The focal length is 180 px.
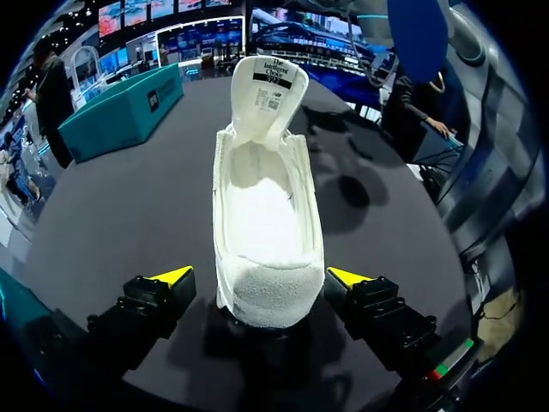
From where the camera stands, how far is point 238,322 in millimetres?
150

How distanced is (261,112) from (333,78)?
247.4cm

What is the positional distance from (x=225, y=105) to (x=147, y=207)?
1.231ft

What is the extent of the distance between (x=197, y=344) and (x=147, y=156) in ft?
1.118

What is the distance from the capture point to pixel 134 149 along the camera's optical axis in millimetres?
319

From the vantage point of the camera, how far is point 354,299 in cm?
6.6

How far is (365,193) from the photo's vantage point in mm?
263

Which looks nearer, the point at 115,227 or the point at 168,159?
the point at 115,227

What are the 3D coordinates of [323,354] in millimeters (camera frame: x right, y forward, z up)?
(55, 128, -147)

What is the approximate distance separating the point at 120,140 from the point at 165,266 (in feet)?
1.147

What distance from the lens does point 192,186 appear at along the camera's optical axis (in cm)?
25.5

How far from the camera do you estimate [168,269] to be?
17.6 centimetres

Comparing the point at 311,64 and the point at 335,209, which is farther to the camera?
the point at 311,64

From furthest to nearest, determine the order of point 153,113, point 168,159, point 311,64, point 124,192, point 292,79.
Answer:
point 311,64 > point 153,113 > point 168,159 > point 124,192 > point 292,79

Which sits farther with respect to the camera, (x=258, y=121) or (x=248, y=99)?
(x=258, y=121)

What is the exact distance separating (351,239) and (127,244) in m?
0.297

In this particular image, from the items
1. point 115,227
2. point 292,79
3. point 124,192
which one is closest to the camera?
point 292,79

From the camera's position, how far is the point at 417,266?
0.599 ft

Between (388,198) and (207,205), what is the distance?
28.5 centimetres

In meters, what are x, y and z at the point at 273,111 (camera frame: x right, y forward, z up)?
(0.004, 0.162, 0.093)

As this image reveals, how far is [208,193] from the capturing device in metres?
0.248

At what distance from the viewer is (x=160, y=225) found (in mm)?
210

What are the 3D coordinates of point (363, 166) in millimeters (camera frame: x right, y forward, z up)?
(179, 306, 73)
